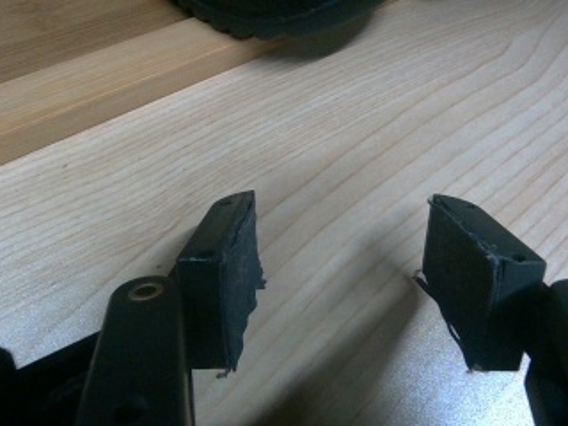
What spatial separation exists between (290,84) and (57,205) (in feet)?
0.29

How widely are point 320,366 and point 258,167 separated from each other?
0.208ft

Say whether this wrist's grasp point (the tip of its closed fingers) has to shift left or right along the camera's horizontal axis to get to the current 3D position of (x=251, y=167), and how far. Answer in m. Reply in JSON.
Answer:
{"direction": "left", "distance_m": 0.027}

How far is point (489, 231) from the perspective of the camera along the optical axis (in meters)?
0.07

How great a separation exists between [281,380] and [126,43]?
0.12 metres

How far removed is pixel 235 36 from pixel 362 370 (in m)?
0.12

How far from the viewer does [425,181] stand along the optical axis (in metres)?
0.13

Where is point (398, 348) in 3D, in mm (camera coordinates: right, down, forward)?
(31, 36, 101)

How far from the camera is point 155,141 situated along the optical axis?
0.423 ft

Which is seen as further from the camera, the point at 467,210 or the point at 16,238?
the point at 16,238

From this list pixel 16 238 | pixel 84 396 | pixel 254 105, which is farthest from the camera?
pixel 254 105

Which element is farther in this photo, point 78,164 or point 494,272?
point 78,164

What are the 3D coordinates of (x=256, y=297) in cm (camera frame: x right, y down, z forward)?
(-0.7, 2.3, 10.6)

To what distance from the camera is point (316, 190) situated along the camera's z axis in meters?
0.12

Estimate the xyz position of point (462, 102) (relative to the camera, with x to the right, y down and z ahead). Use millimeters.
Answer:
(70, -44, 146)

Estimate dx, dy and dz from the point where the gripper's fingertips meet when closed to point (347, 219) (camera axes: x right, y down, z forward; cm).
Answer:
(0.3, -0.6, 0.6)

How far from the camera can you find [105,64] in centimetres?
12.9

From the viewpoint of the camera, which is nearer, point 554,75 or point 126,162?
point 126,162

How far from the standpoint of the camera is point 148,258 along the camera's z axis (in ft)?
0.36

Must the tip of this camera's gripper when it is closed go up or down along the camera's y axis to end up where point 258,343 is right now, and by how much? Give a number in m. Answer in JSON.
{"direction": "down", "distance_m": 0.026}

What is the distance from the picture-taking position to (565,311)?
0.06 m

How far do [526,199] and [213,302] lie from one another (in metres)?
0.11

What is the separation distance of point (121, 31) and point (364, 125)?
3.75 inches

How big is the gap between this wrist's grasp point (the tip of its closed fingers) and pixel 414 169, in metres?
0.04

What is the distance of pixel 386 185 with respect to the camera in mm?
126

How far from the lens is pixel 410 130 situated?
0.14 meters

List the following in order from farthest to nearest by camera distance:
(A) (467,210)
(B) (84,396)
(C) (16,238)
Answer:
(C) (16,238) → (A) (467,210) → (B) (84,396)
